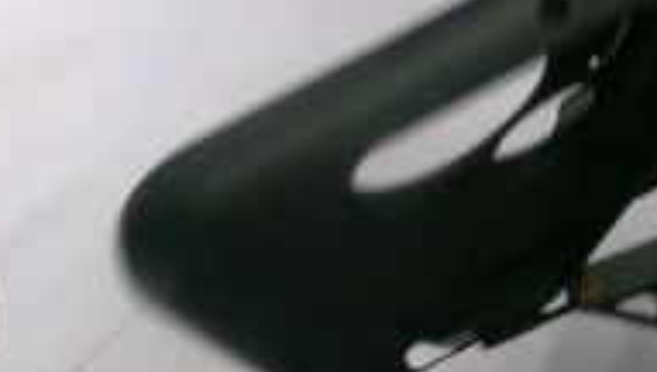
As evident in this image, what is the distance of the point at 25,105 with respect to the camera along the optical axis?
12.63 inches

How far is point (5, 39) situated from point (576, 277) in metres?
0.28

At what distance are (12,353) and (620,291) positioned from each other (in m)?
0.19

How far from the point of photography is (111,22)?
376mm

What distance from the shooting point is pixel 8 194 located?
0.29 meters

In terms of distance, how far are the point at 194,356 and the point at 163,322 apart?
18 millimetres

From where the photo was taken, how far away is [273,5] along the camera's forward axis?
429 millimetres

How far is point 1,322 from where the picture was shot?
0.815 feet

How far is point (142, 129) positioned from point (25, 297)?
0.10 metres

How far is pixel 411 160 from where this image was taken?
1.223 feet

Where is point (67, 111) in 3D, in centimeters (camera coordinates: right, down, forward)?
(-11.5, -3.2, 32.6)

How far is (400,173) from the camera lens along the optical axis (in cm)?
36.4

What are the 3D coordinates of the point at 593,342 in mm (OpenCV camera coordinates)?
(116, 69, 326)

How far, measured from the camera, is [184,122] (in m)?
0.34

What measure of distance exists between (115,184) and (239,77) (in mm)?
99

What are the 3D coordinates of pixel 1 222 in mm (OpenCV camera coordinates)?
(-124, 14, 276)

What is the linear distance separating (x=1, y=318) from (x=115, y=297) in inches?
1.56

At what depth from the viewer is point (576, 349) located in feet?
1.05
